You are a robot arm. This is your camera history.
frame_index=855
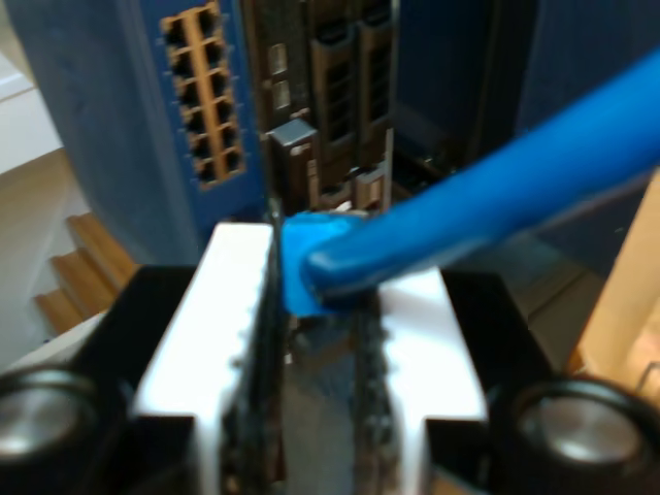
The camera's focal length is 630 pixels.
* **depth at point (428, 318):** 0.081m
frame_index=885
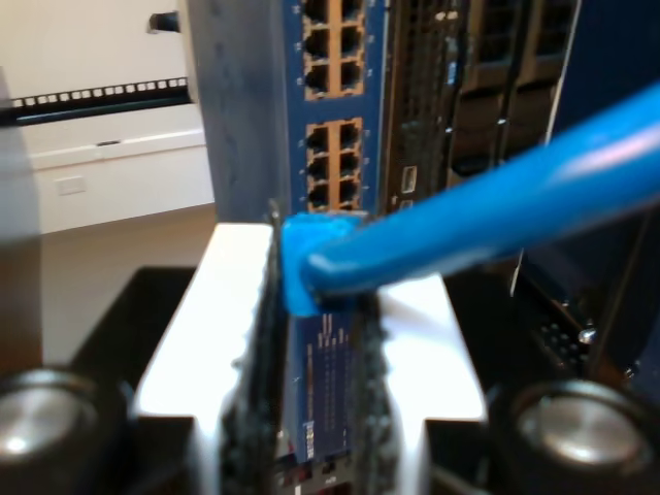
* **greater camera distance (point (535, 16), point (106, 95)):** point (106, 95)
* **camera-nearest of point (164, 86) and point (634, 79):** point (634, 79)
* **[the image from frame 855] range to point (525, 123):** 0.515m
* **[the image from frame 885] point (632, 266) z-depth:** 0.452m
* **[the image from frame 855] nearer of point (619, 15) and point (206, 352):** point (206, 352)
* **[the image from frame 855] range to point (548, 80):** 0.475m
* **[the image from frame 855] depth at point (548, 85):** 0.477m
